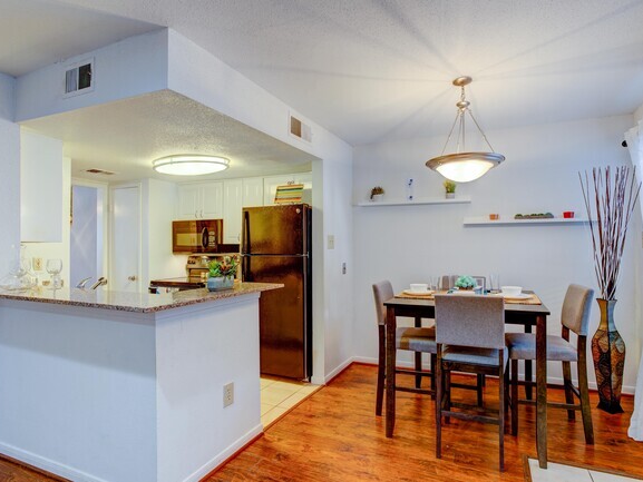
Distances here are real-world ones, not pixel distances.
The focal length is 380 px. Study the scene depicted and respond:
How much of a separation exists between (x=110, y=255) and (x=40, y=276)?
134 centimetres

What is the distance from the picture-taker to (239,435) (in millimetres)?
2403

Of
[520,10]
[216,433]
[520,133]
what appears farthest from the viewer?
[520,133]

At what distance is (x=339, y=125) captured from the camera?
11.3ft

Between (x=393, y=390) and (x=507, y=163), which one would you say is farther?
(x=507, y=163)

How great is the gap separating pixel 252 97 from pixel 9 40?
1291 mm

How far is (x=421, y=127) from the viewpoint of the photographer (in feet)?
11.6

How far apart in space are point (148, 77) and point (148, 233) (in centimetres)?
277

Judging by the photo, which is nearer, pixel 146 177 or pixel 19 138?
pixel 19 138

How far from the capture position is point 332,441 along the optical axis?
249 cm

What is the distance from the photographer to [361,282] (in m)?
4.16

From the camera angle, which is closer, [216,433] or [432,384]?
[216,433]

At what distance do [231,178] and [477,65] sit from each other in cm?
290

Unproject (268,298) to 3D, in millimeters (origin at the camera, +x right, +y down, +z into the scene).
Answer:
(-506, 552, 3662)

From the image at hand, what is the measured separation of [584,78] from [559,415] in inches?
94.0

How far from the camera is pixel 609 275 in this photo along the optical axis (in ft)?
9.35

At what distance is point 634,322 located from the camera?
10.2ft

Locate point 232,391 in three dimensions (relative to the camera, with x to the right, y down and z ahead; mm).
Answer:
(-544, 924, 2368)

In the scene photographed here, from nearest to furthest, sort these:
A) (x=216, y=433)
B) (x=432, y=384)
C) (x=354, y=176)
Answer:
1. (x=216, y=433)
2. (x=432, y=384)
3. (x=354, y=176)

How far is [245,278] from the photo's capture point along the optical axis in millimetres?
3764

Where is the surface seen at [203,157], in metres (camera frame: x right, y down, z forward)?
(-0.99, -0.71, 3.27)

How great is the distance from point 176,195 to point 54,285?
2.38 metres

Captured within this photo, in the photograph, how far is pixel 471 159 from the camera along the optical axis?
2371 mm
